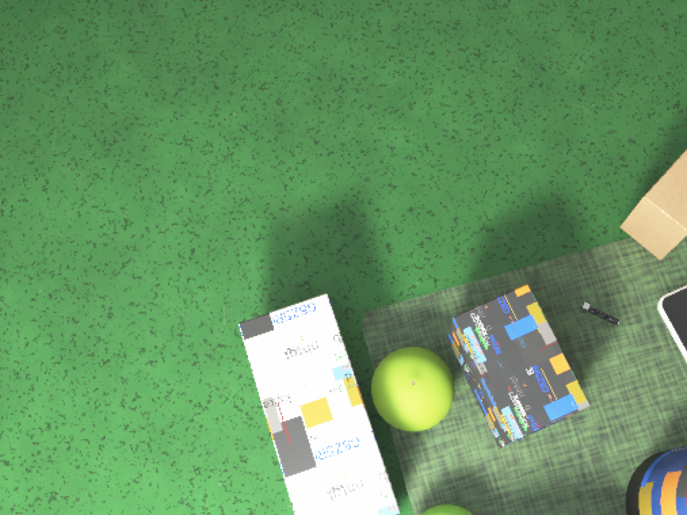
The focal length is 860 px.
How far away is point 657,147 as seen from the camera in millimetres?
754

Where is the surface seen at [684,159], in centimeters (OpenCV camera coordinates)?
(27.0, -7.7, 66.5)

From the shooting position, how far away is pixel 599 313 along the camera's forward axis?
2.326 feet

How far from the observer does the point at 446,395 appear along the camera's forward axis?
65.7 centimetres

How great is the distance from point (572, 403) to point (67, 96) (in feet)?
1.743

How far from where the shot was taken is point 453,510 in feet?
2.101

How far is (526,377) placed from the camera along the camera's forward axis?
0.615m

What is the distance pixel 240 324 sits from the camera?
0.633 m

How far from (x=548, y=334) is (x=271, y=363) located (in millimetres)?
203

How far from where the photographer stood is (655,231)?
68.9cm

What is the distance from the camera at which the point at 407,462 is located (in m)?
0.693

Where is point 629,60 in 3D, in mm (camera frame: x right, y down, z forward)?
(265, -183, 780)

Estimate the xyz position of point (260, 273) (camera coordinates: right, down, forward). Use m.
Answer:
(-0.071, 0.014, 0.748)

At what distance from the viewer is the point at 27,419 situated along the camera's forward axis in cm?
72.7
